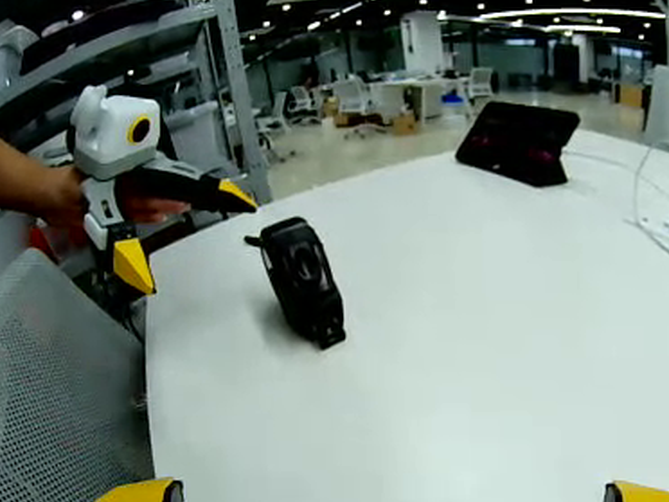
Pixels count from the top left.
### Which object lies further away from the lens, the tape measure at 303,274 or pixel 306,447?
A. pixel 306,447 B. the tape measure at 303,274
B.

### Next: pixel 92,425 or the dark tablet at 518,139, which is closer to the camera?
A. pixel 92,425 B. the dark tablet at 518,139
A.

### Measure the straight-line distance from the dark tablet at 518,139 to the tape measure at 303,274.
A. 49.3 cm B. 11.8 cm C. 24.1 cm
A.

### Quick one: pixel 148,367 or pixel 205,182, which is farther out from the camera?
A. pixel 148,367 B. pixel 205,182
B.

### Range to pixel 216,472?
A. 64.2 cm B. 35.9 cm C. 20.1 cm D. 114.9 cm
C.

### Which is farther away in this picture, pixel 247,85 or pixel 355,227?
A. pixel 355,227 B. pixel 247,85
B.

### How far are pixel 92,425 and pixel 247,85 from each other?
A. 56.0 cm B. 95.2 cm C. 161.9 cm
B.

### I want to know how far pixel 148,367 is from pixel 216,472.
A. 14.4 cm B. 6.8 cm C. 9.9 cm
A.

